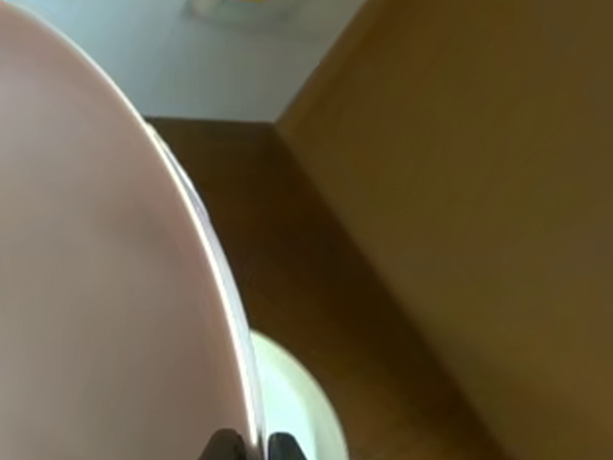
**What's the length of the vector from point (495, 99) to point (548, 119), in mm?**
About 59 mm.

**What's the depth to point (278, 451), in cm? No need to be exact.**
The camera is 8 cm from point (278, 451).

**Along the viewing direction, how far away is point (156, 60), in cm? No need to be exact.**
I'd say 63 cm.

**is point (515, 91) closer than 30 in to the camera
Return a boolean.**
True

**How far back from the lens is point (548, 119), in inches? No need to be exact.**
25 in.

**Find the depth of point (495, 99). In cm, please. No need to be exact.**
67 cm.

